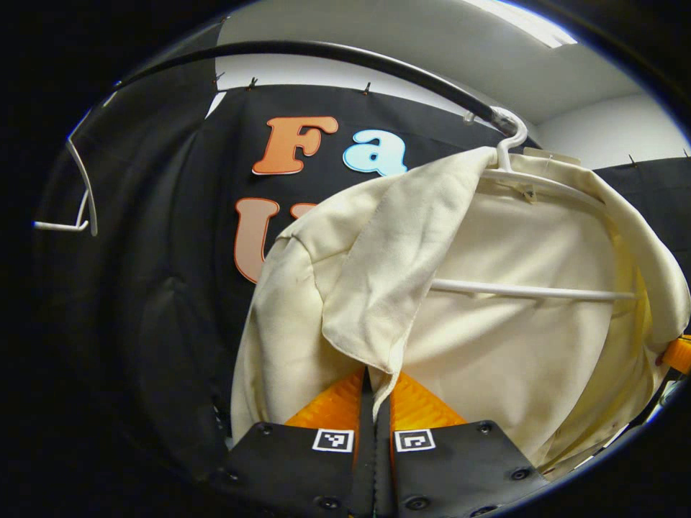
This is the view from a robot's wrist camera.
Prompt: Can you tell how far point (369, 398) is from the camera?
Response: 95 millimeters.

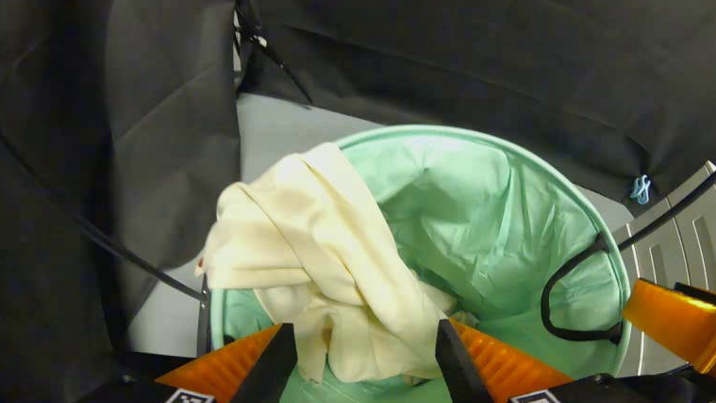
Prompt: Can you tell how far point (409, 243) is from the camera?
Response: 422 millimeters.

